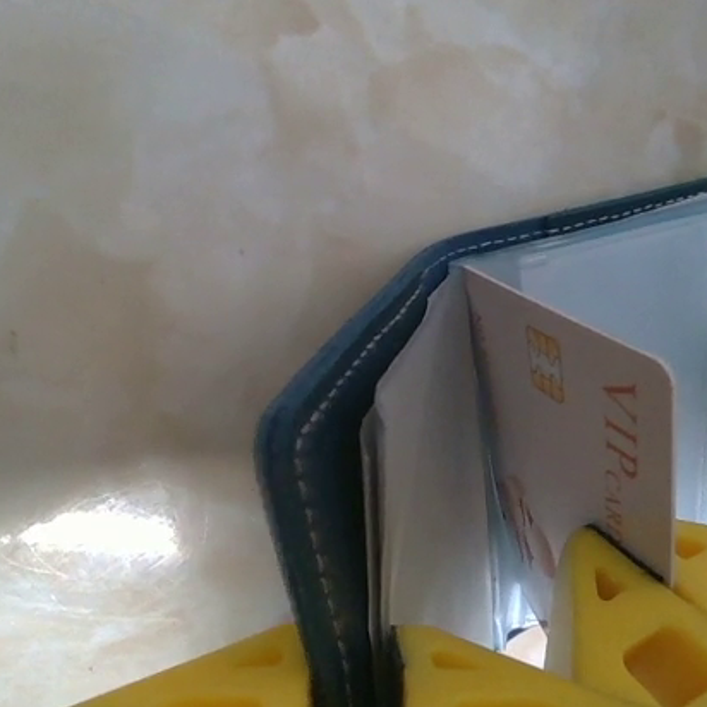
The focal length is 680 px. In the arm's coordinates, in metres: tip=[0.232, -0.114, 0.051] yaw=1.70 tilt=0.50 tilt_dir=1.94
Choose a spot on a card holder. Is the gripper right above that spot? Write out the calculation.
Card holder: pixel (332, 440)
Going straight down, the gripper lands at: (254, 521)
Offset right in the picture ≈ -0.006 m, after correcting for the viewing angle (in raw pixels, the point is right of the landing spot)
Offset up in the picture ≈ 0.036 m
Picture right, in the arm's axes = (cos(yaw), sin(yaw)) = (cos(1.70), sin(1.70)) = (-0.129, 0.992)
Picture up, in the arm's axes = (-sin(yaw), cos(yaw)) = (-0.992, -0.129)
Move = offset right * picture right + offset up * picture up = -0.006 * (-0.129, 0.992) + 0.036 * (-0.992, -0.129) = (-0.035, -0.011) m
New position = tip + move = (0.232, -0.114) + (-0.035, -0.011) = (0.197, -0.125) m
Distance to move = sqrt((-0.035)^2 + (-0.011)^2) = 0.037 m
Lined up (within 0.02 m)? 0.037 >= 0.02, so no
